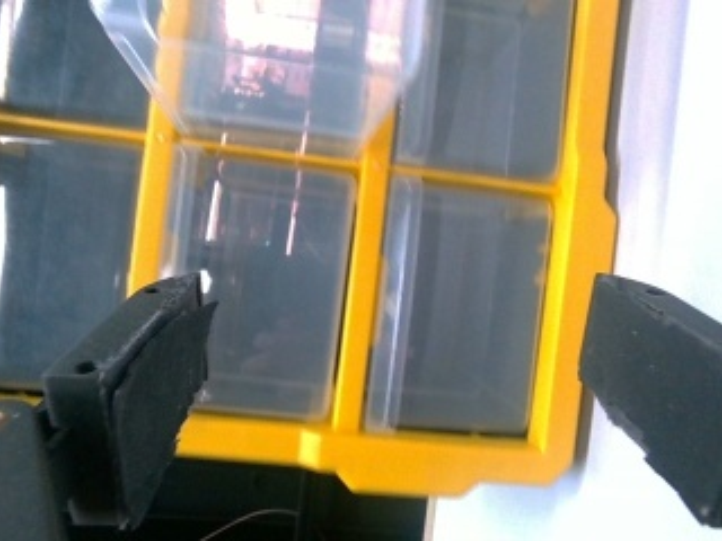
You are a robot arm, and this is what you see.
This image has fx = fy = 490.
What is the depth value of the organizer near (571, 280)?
Close to 22.4cm.

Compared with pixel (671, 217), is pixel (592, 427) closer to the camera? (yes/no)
no

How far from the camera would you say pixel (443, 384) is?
Roughly 22.8cm from the viewpoint.

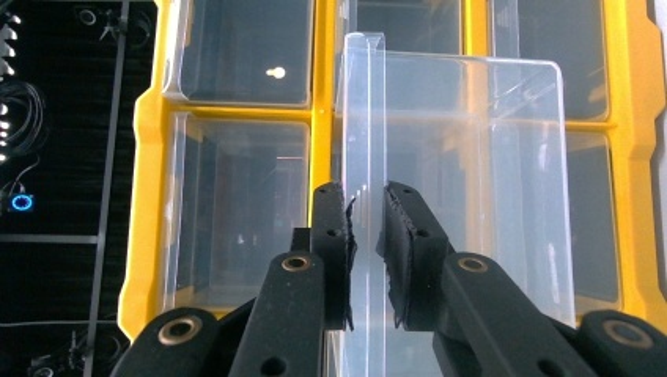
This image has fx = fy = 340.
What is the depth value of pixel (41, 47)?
Close to 206.5cm.

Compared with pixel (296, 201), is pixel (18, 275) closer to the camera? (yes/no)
no

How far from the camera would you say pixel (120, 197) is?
Roughly 200.5cm from the viewpoint.

